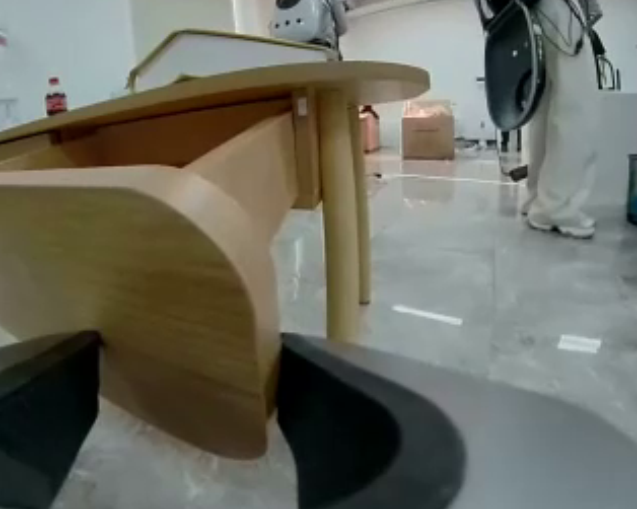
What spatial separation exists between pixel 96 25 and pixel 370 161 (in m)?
3.06

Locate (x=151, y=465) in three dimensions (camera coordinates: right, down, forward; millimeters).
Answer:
(-186, 289, 335)

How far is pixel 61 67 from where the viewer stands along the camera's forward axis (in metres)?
1.24

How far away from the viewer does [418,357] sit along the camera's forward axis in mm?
598

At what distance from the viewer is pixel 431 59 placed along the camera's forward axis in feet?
15.67

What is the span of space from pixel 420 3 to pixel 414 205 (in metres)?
4.93

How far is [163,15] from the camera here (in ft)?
6.39

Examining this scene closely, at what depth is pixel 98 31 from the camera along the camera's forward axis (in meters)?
1.39

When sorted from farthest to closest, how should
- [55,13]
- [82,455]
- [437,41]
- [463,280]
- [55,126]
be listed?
[437,41] → [55,13] → [463,280] → [82,455] → [55,126]

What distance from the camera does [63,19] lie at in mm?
1133

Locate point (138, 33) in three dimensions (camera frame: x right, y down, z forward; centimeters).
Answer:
(-133.1, -181.4, 177.4)

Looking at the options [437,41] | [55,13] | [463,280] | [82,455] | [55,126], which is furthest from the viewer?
[437,41]

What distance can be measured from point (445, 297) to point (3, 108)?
2.00m

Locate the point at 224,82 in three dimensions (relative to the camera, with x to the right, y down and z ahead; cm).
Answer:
(-6.9, -14.0, 21.7)

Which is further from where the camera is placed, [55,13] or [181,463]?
[55,13]

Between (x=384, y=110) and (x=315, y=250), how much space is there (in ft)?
16.69

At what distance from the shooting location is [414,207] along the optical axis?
5.259ft

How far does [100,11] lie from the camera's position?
1347 millimetres

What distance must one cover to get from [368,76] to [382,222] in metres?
1.16

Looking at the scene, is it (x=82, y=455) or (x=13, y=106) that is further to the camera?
(x=13, y=106)

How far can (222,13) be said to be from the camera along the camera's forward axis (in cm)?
259.8

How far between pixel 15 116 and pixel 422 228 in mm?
2030

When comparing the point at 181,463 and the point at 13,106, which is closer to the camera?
the point at 181,463
